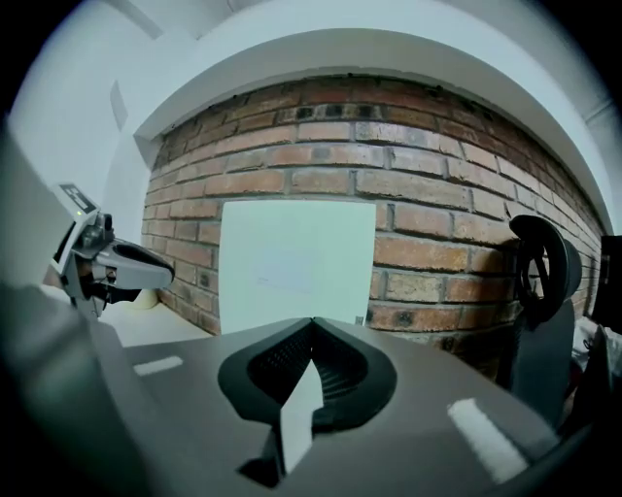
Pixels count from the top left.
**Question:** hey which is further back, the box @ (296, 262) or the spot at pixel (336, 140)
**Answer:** the spot at pixel (336, 140)

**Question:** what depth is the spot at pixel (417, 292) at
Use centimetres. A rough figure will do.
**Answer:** 22 centimetres

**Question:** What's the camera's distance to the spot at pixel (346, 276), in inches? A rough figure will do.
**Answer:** 7 inches

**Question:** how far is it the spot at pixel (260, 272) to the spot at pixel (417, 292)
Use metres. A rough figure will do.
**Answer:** 0.26 metres

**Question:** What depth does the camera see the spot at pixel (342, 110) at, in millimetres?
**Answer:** 249 millimetres

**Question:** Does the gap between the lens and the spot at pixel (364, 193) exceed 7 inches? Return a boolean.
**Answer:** true

